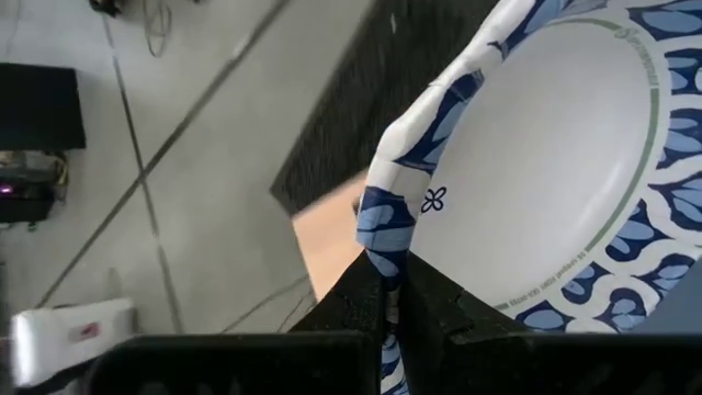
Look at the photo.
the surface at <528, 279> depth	17.4 centimetres
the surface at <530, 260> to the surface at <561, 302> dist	2.4 centimetres
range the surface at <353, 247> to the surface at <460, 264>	22.1 centimetres
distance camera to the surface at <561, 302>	17.0 centimetres
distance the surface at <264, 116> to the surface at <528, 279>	167.0 centimetres
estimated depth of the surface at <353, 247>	37.7 centimetres
